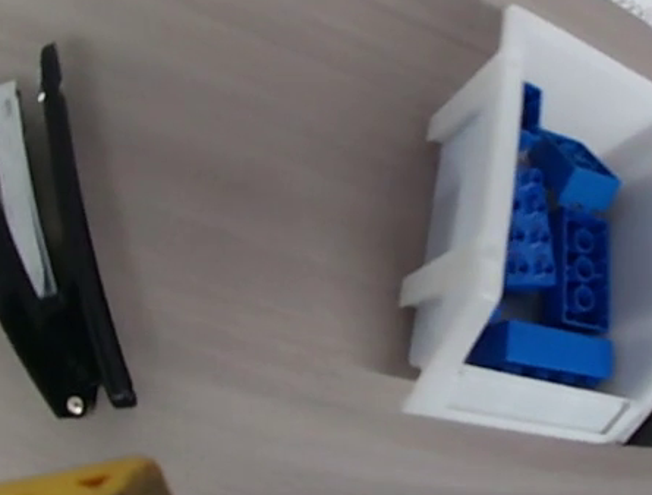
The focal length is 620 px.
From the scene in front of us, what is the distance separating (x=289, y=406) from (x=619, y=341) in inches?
6.47

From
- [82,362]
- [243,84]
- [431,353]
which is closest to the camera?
[82,362]

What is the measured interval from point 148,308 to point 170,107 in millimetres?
94

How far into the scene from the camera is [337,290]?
0.278 metres

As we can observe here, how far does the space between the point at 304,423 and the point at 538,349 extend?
109 mm

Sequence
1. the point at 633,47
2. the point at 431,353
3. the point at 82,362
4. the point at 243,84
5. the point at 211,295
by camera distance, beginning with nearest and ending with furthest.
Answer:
the point at 82,362, the point at 431,353, the point at 211,295, the point at 243,84, the point at 633,47

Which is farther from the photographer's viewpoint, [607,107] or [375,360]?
[607,107]

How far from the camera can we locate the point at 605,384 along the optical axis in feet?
0.916

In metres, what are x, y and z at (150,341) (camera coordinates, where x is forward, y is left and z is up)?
(0.245, 0.074, -0.039)

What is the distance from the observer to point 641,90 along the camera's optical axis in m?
0.277

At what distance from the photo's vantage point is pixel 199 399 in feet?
0.804

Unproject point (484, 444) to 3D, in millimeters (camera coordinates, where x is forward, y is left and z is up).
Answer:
(278, -74, -96)

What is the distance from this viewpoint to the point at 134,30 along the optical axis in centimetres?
28.2

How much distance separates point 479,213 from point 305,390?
106mm

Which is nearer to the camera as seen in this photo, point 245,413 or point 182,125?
point 245,413

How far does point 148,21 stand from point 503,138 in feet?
0.605

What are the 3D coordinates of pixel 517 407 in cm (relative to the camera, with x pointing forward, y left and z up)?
(24.6, -8.0, -6.9)

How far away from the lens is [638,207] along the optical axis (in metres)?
0.295

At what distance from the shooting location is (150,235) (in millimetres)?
258

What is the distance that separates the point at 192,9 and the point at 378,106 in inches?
4.40

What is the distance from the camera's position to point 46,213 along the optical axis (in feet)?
0.757

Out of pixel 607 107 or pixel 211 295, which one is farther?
pixel 607 107

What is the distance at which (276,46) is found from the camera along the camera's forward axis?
1.001 ft
